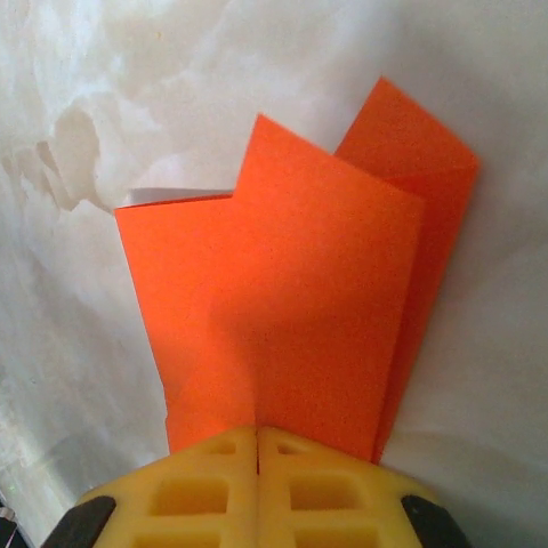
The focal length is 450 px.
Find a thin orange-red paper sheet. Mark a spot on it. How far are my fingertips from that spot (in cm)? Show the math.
Where the fingertips would meet: pixel (257, 448), depth ≈ 9.3 cm
Thin orange-red paper sheet: pixel (285, 290), depth ≈ 7.5 cm
Forward = object depth − fingertip depth = 7.5 − 9.3 = -1.8 cm
Right of the fingertips ≈ 0.5 cm
Down from the fingertips ≈ -3.3 cm
Distance = √(forward² + right² + down²) = √((-1.8)² + 0.5² + (-3.3)²) = 3.8 cm
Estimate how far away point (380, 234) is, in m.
0.060
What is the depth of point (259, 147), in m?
0.072
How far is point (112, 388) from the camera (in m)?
0.144
